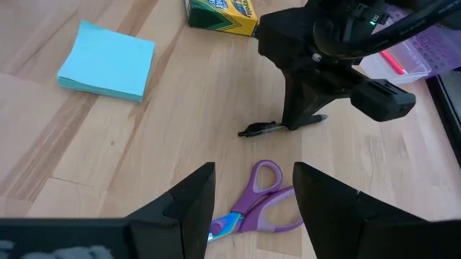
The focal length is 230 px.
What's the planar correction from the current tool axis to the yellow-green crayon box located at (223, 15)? Shift 2.2 cm to the left and 9.2 cm up.
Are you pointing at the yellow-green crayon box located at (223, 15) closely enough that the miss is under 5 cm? No
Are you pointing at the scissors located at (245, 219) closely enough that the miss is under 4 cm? No
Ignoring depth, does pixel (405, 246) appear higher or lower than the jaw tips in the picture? In the picture, pixel (405, 246) appears lower than the jaw tips.
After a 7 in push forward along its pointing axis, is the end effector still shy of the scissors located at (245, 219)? No
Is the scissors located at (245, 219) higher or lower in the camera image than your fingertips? In the camera image, the scissors located at (245, 219) appears lower than the fingertips.
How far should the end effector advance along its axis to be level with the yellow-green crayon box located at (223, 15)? Estimated 26.2 cm.
